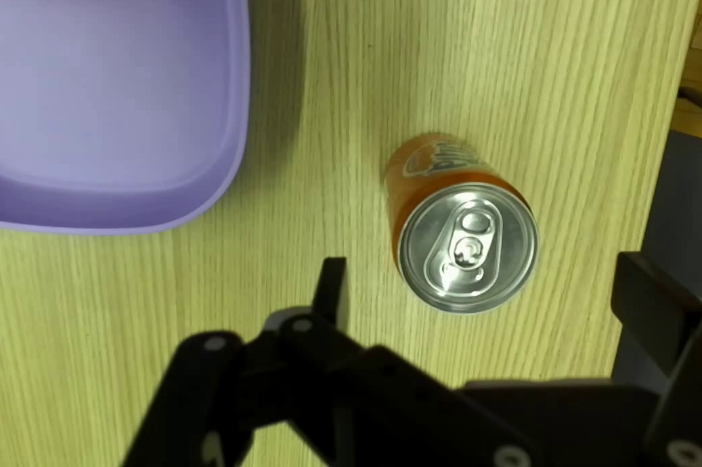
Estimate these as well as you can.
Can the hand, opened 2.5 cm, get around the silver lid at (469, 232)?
No.
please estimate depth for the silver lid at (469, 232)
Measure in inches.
7.1 in from the camera.
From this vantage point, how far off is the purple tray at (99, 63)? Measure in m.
0.253 m or so.
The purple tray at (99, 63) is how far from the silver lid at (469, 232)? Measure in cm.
approx 20.8 cm
